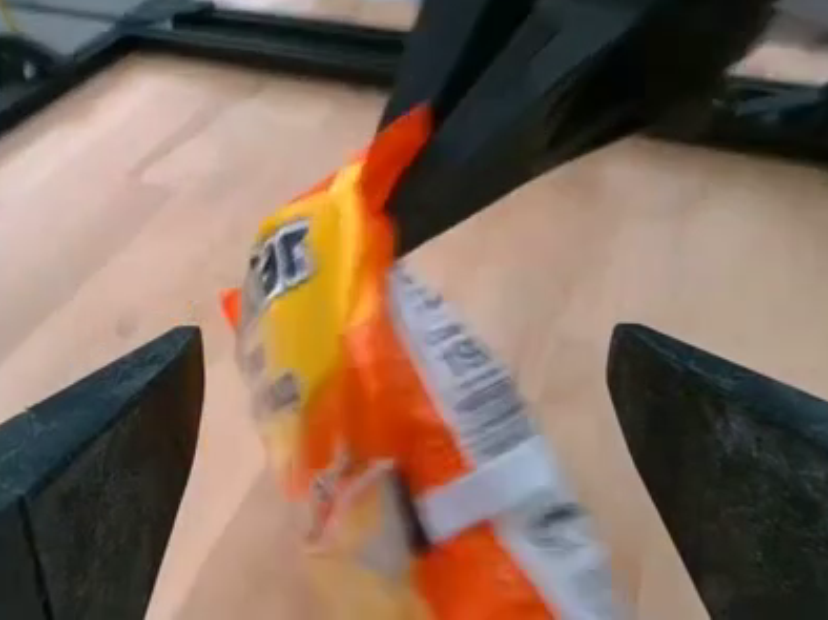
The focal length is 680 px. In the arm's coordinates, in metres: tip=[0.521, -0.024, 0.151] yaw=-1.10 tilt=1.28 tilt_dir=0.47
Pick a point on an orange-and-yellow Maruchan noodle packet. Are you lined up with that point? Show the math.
Orange-and-yellow Maruchan noodle packet: at (438, 513)
Going straight down, the gripper lands at: (411, 367)
Gap right in the image: about 0.002 m
Gap up in the image: about -0.022 m
Image right, in the arm's axes = (cos(yaw), sin(yaw)) = (cos(-1.10), sin(-1.10)) = (0.454, -0.891)
Image up, in the arm's axes = (-sin(yaw), cos(yaw)) = (0.891, 0.454)
Move = gap right * image right + gap up * image up = 0.002 * (0.454, -0.891) + (-0.022) * (0.891, 0.454) = (-0.019, -0.012) m
Target = tip + move = (0.521, -0.024) + (-0.019, -0.012) = (0.502, -0.036) m
Length of the move = sqrt((-0.019)^2 + (-0.012)^2) = 0.022 m
Lined up (within 0.02 m)? 0.022 >= 0.02, so no
